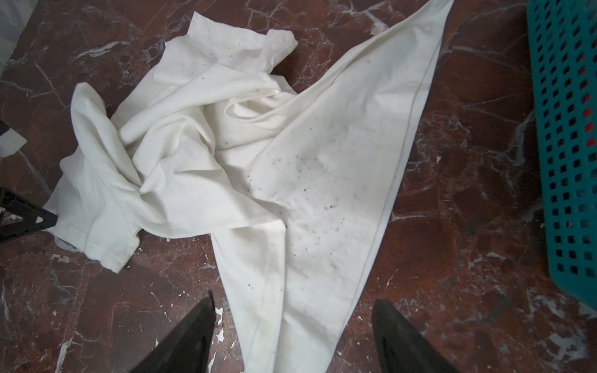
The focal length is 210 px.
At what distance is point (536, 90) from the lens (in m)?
0.206

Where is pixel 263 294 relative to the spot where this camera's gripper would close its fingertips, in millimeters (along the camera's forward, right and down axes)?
(133, -28, 58)

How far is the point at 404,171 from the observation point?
22.7 centimetres

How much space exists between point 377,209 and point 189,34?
363 millimetres

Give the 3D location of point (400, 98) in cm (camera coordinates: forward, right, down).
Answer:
(24.1, 12.6, -9.6)

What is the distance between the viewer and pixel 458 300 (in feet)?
0.646

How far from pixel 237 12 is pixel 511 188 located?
40.0 cm

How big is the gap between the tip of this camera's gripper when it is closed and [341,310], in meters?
0.147

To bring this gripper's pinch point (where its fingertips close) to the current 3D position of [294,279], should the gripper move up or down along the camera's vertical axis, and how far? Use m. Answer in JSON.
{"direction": "down", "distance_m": 0.044}

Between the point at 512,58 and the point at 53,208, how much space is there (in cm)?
62.5

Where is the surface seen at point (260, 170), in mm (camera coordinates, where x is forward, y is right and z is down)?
(249, -37, -19)

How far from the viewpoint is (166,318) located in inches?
9.93

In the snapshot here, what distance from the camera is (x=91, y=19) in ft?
1.251

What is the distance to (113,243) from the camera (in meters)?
0.272

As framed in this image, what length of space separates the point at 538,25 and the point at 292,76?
253 millimetres

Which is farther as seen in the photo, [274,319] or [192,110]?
[192,110]

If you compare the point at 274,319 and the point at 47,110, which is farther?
the point at 47,110

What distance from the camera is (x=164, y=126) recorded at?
0.256 metres

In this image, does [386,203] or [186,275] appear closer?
[386,203]

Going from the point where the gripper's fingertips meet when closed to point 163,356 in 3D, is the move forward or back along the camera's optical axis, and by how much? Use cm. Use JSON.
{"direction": "back", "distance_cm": 3.1}

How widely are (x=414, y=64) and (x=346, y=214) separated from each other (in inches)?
7.18

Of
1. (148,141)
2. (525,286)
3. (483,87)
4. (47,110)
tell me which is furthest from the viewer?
(47,110)

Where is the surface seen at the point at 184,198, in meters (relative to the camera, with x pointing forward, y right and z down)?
(0.242, -0.122, 0.012)

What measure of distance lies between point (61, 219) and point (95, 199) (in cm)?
7.9

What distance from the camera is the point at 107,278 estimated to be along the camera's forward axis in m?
0.280

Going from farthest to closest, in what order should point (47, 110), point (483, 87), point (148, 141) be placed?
1. point (47, 110)
2. point (148, 141)
3. point (483, 87)

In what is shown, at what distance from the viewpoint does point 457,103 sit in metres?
0.228
